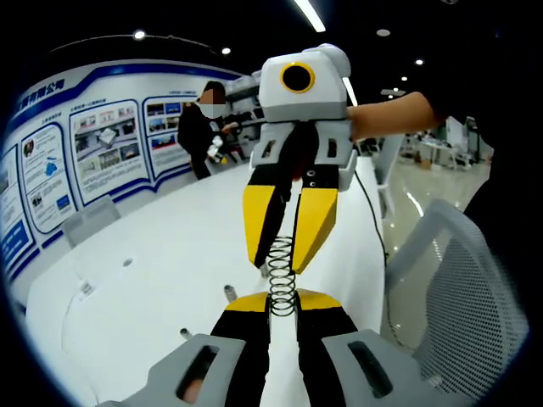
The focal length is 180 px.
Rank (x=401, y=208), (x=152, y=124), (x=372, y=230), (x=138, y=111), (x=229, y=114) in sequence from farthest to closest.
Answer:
(x=229, y=114)
(x=401, y=208)
(x=152, y=124)
(x=138, y=111)
(x=372, y=230)

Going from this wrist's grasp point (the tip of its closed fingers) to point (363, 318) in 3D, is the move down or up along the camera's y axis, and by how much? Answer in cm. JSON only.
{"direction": "down", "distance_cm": 10.3}

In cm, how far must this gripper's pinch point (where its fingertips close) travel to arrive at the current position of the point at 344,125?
14.1

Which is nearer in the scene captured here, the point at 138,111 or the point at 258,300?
the point at 258,300

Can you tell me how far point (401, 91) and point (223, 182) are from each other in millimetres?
6024

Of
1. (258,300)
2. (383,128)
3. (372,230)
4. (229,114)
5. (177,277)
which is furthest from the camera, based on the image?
(229,114)

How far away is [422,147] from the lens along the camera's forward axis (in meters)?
3.51

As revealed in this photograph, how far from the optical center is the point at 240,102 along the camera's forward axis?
3.00 m

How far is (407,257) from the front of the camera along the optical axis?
24.5 centimetres

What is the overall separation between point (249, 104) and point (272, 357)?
384.6cm

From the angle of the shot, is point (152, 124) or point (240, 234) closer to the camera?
point (240, 234)

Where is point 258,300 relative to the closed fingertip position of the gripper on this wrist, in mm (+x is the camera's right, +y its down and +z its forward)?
(-14, -7, -25)

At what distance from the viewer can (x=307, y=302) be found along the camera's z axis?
0.09 m

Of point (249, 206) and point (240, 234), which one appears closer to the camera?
point (249, 206)

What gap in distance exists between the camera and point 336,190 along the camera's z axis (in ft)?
0.32

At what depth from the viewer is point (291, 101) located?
0.437ft

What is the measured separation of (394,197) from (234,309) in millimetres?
2876

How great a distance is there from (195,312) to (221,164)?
1386mm

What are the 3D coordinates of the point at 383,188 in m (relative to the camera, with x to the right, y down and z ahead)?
(0.583, -0.107, 0.863)

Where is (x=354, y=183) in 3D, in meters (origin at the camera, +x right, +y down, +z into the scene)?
(0.357, -0.113, 0.773)

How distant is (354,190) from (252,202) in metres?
0.67

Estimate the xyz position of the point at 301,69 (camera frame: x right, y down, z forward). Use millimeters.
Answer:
(19, -107, 108)

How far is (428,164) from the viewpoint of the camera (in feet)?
10.81

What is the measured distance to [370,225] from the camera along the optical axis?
43.2 cm

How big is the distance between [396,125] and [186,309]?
449 millimetres

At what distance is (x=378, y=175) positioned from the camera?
1.04 meters

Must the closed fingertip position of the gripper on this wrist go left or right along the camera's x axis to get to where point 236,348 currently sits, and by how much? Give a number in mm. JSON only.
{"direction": "left", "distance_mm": 18}
